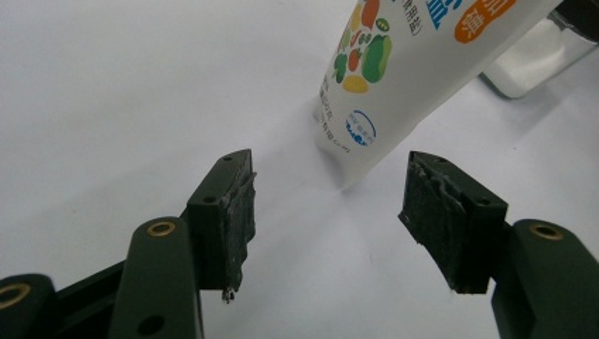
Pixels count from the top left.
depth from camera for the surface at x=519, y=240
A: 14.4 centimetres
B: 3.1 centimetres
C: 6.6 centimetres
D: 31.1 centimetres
C: 6.6 centimetres

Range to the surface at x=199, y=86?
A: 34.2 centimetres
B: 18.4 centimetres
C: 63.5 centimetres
B: 18.4 centimetres

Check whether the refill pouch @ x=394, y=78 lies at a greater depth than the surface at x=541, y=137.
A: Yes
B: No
B: No

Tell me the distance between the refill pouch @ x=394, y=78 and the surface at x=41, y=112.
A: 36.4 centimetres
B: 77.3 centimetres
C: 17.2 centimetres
C: 17.2 centimetres

